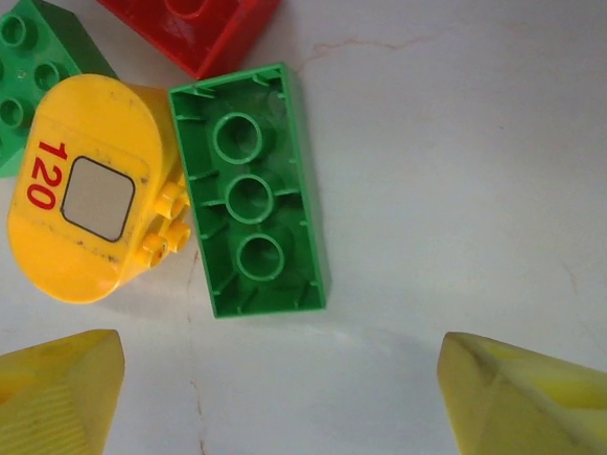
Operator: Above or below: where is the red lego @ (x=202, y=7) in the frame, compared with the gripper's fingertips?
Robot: The red lego @ (x=202, y=7) appears above the gripper's fingertips in the frame.
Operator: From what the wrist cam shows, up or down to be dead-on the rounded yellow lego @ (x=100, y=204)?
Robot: In the gripper's camera frame, the direction toward the rounded yellow lego @ (x=100, y=204) is up.
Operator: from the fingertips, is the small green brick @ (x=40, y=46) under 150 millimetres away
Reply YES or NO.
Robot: YES
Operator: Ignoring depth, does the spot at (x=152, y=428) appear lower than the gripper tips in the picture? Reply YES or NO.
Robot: YES.
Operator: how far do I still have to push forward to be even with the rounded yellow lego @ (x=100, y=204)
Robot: For the fingertips to be even with the rounded yellow lego @ (x=100, y=204), the arm must advance 24 millimetres.
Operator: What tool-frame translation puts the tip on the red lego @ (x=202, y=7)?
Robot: From the current fingertip position, the red lego @ (x=202, y=7) is reached by moving 19 millimetres left, 70 millimetres up and 38 millimetres forward.
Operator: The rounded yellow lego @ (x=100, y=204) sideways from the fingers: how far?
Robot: Measured sideways from the fingers, the position of the rounded yellow lego @ (x=100, y=204) is 46 millimetres left.
